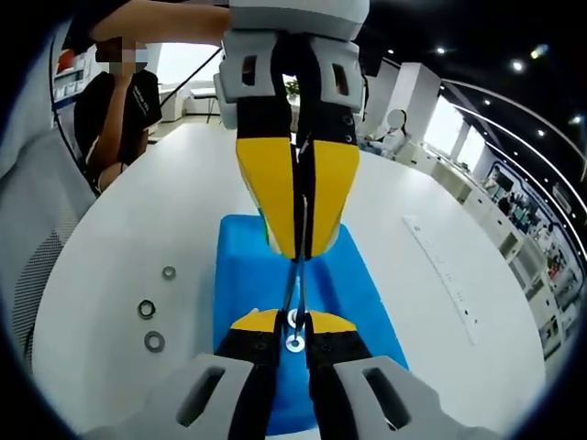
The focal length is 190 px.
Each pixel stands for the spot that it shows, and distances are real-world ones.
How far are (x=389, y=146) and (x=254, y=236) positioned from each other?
7.628 ft

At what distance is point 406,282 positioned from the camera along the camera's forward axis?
0.227 metres

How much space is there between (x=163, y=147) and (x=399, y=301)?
1.837 ft

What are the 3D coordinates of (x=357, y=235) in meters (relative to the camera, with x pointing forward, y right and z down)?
(0.280, 0.093, 0.016)

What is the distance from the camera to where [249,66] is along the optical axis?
71 mm

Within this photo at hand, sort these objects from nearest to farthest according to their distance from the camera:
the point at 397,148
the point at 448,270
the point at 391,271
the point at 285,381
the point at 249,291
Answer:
1. the point at 285,381
2. the point at 249,291
3. the point at 391,271
4. the point at 448,270
5. the point at 397,148

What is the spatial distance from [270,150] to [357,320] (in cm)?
15.3

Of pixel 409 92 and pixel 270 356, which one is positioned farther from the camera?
pixel 409 92

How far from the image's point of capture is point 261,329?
0.266 feet

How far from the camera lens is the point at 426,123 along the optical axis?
10.388 feet

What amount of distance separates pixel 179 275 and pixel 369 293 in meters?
0.176

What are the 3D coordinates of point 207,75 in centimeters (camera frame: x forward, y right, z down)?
(284.8, -182.4, -310.9)

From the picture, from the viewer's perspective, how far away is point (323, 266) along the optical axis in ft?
0.698

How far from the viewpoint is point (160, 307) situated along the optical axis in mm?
131

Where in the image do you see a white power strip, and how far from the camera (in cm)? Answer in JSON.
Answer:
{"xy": [442, 266], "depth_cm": 27.4}

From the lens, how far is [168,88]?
2.766 meters

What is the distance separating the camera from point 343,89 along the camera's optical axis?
8.0cm

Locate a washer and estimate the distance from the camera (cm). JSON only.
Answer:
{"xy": [293, 344], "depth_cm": 13.9}

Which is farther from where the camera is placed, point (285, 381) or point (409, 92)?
point (409, 92)
